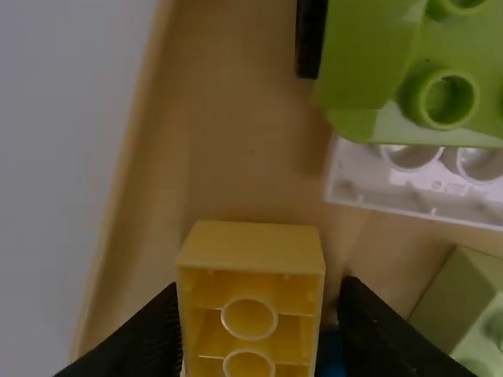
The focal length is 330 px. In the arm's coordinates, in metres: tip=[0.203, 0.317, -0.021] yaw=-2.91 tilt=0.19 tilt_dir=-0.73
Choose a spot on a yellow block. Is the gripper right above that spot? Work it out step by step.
Yellow block: at (248, 289)
Spot straight below the gripper: (264, 298)
Gap right in the image ~ -0.002 m
Gap up in the image ~ 0.015 m
Image right, in the arm's axes = (cos(yaw), sin(yaw)) = (cos(-2.91), sin(-2.91)) = (-0.973, -0.230)
Image up, in the arm's axes = (-sin(yaw), cos(yaw)) = (0.230, -0.973)
Move = gap right * image right + gap up * image up = -0.002 * (-0.973, -0.230) + 0.015 * (0.230, -0.973) = (0.005, -0.014) m
Target = tip + move = (0.203, 0.317) + (0.005, -0.014) = (0.208, 0.303) m
Distance to move = sqrt(0.005**2 + (-0.014)**2) = 0.015 m
Lined up (within 0.02 m)? 0.015 < 0.02, so yes
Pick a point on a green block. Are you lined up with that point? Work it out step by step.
Green block: at (389, 51)
Spot straight below the gripper: (264, 298)
Gap right in the image ~ 0.022 m
Gap up in the image ~ 0.065 m
Image right, in the arm's axes = (cos(yaw), sin(yaw)) = (cos(-2.91), sin(-2.91)) = (-0.973, -0.230)
Image up, in the arm's axes = (-sin(yaw), cos(yaw)) = (0.230, -0.973)
Move = gap right * image right + gap up * image up = 0.022 * (-0.973, -0.230) + 0.065 * (0.230, -0.973) = (-0.006, -0.068) m
Target = tip + move = (0.203, 0.317) + (-0.006, -0.068) = (0.197, 0.249) m
Distance to move = sqrt((-0.006)**2 + (-0.068)**2) = 0.068 m
Lined up (within 0.02 m)? 0.068 >= 0.02, so no
